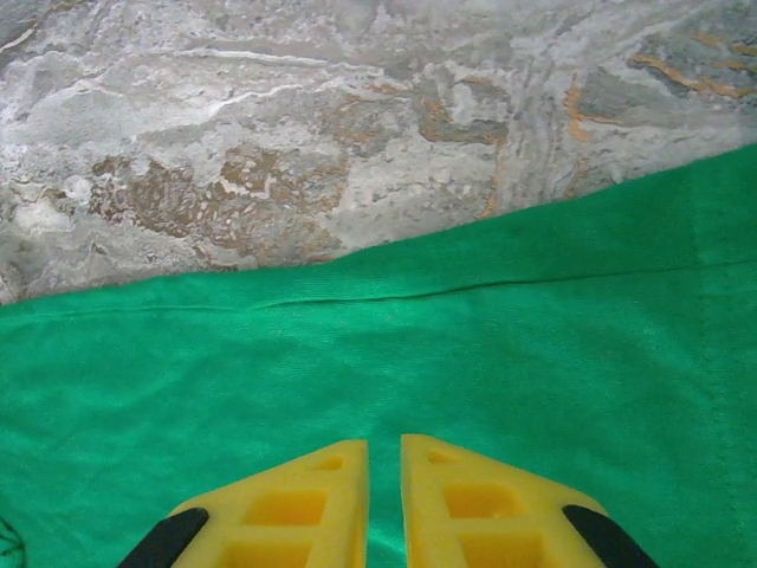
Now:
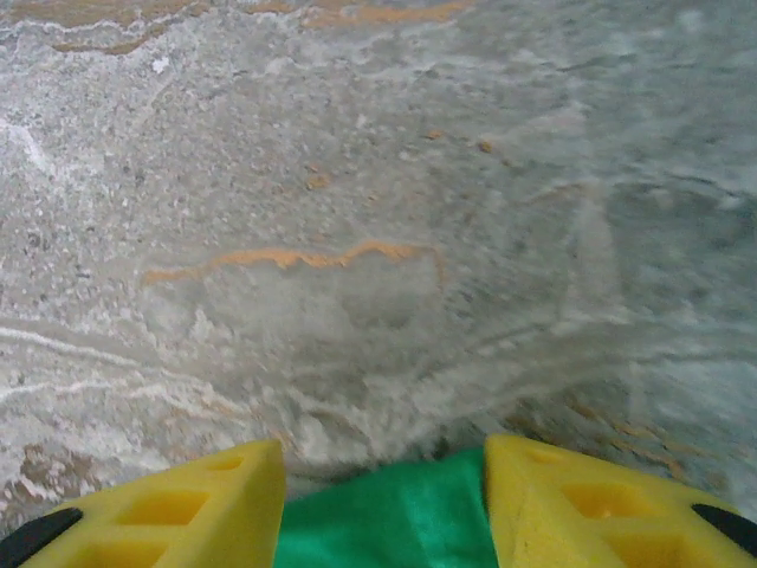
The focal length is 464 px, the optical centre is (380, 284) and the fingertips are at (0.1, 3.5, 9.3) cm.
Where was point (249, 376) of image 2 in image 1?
[414, 57]
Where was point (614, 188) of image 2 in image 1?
out of view
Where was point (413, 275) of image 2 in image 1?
out of view
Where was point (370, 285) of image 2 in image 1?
out of view
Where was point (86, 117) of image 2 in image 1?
out of view
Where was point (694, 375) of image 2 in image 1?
out of view
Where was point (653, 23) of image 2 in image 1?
out of view
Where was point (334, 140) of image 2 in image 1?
out of view
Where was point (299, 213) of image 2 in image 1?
out of view
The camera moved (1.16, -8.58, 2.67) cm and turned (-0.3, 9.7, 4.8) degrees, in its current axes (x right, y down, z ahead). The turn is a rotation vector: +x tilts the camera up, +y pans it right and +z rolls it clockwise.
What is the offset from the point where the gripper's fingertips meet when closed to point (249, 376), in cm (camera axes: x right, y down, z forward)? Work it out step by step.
Match in image 1: (414, 57)
Lens distortion: small
Without the rotation = (414, 57) rotated by (0.3, -9.7, -4.8) degrees = (316, 54)
Parallax in y = 54 - 376 = -322 px
Pixels from centre = 54 - 284 = -230 px
Depth = (focal length * move down - pixels from centre * move ahead) / parallax = (464 * (-8.58) - (-230) * 2.67) / (-322) = (-3981.12 - (-614.1)) / (-322) = -3367.02 / (-322) = 10.5 cm
Right of the camera = (x - centre x) * depth / focal length = (249 - 380) * 10.5 / 464 = -3.0 cm
Down from the camera = (y - centre y) * depth / focal length = (376 - 284) * 10.5 / 464 = 2.1 cm
Offset = (right, down, depth) - fingertips = (-3.0, 2.1, 10.5) - (0.1, 3.5, 9.3) = (-3.1, -1.4, 1.2) cm
Would the fingertips close on that exact spot? no
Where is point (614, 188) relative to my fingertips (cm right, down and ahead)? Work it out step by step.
Match in image 1: out of view, so can't triangulate
Estimated depth: about 8.0 cm
Right of the camera = (x - centre x) * depth / focal length = (614 - 380) * 8.0 / 464 = 4.0 cm
Down from the camera = (y - centre y) * depth / focal length = (188 - 284) * 8.0 / 464 = -1.7 cm
Offset = (right, down, depth) - fingertips = (4.0, -1.7, 8.0) - (0.1, 3.5, 9.3) = (3.9, -5.2, -1.3) cm
Would the fingertips close on that exact spot? no
